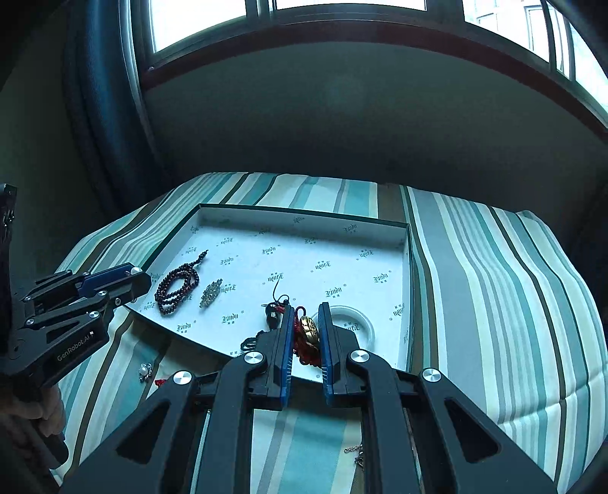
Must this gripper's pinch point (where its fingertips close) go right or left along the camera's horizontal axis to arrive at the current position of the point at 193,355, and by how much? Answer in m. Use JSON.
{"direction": "left", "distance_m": 0.120}

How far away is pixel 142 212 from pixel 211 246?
1.098ft

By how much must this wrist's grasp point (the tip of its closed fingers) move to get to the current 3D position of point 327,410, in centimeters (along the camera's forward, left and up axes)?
(3.7, -1.6, -9.8)

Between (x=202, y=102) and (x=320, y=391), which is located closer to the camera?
(x=320, y=391)

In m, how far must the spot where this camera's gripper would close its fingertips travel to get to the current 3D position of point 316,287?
0.132

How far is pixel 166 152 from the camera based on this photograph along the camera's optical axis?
76.6 centimetres

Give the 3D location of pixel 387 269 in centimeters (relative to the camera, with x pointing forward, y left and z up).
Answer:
(27.0, -9.7, -1.9)

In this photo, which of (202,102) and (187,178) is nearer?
(202,102)

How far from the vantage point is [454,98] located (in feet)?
1.398

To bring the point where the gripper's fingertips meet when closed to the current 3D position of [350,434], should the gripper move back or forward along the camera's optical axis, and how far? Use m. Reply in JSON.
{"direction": "forward", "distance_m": 0.019}

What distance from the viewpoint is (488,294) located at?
0.227 metres

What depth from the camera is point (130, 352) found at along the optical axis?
0.203 meters

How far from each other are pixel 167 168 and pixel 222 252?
77.2 centimetres

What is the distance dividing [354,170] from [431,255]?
46.3cm

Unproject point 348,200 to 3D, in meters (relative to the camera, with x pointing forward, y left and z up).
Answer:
(0.397, -0.073, 0.094)

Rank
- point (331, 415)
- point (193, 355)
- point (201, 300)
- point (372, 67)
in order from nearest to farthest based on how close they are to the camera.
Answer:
point (331, 415) → point (193, 355) → point (201, 300) → point (372, 67)

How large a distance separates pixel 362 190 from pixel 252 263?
0.261 m

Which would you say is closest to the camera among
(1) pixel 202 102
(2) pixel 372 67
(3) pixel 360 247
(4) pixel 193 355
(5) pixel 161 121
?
(4) pixel 193 355

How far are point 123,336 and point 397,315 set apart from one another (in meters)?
0.335

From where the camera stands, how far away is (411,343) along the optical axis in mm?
169

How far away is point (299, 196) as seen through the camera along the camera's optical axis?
0.404 metres

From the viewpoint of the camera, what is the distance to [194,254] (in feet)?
1.033

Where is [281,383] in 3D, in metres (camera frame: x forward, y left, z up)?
(0.071, 0.009, -0.045)

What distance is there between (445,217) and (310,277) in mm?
282

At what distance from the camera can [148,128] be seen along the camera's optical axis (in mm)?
653

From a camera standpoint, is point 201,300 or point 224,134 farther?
point 224,134

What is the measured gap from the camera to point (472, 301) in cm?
22.5
